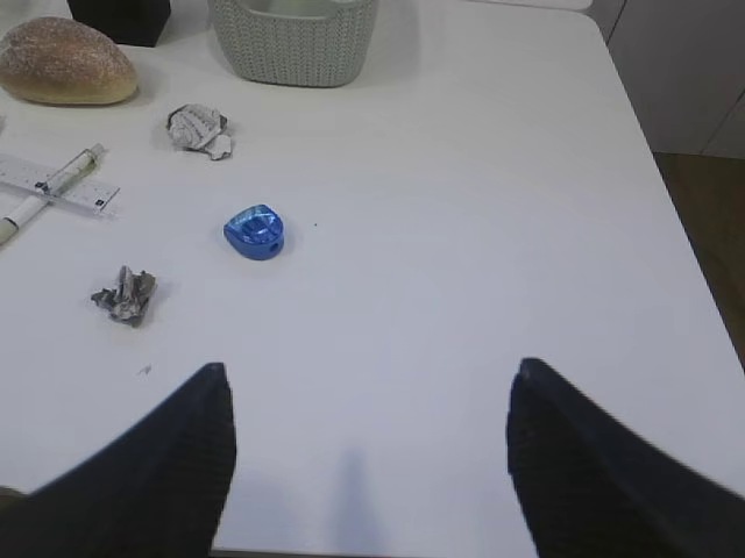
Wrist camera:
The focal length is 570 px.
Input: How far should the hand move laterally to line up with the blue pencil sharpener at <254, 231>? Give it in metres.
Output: left: 0.077
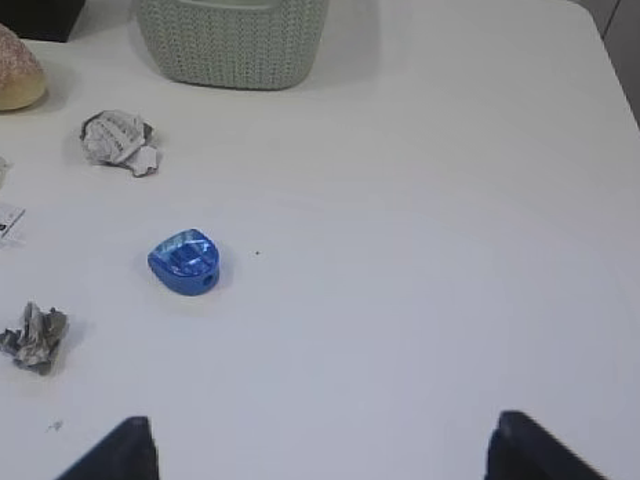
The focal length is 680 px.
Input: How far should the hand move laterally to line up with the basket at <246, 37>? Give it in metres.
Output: left: 0.046
